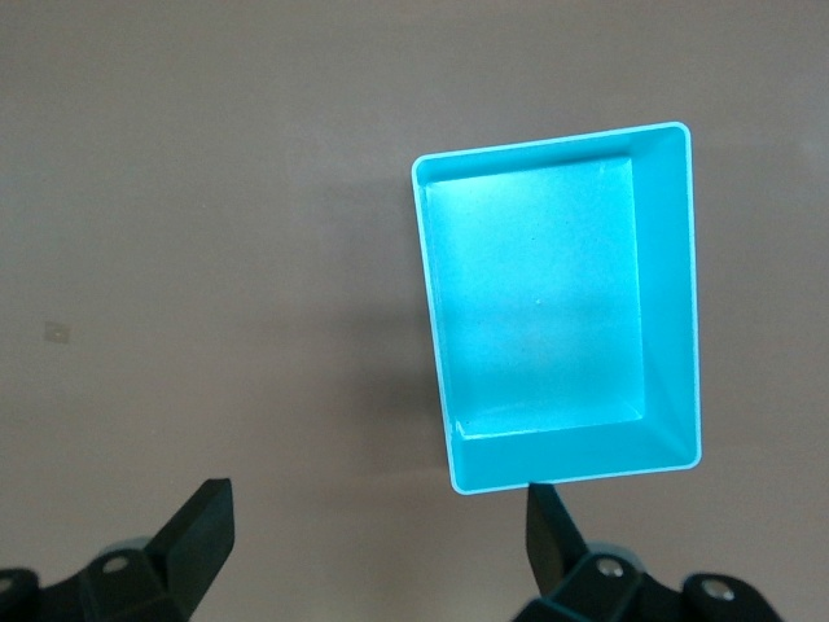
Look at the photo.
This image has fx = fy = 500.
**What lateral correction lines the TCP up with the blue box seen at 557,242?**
right 0.164m

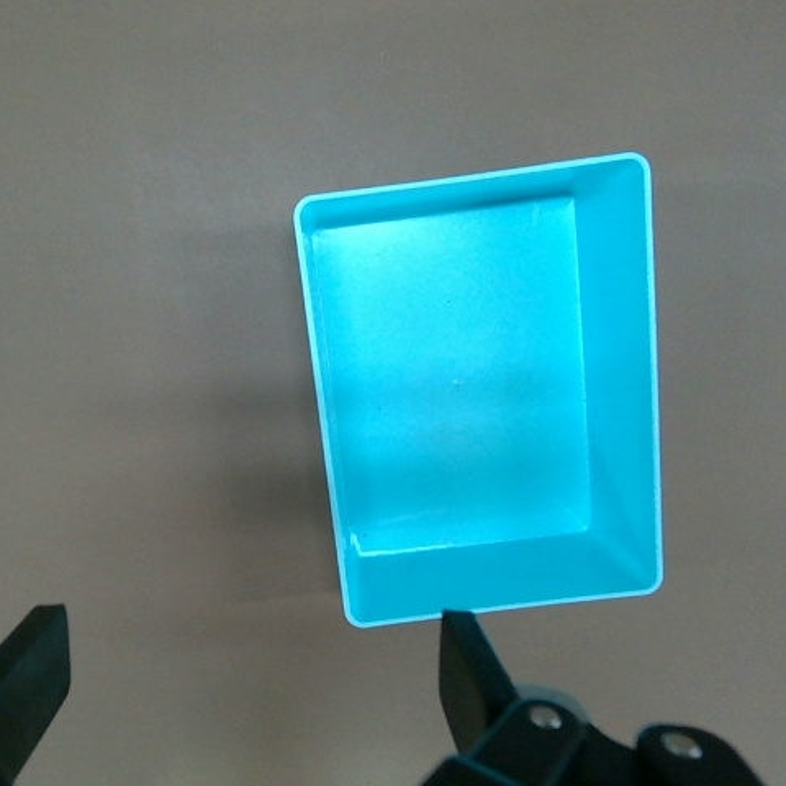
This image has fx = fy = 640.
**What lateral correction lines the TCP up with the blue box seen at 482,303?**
right 0.166m

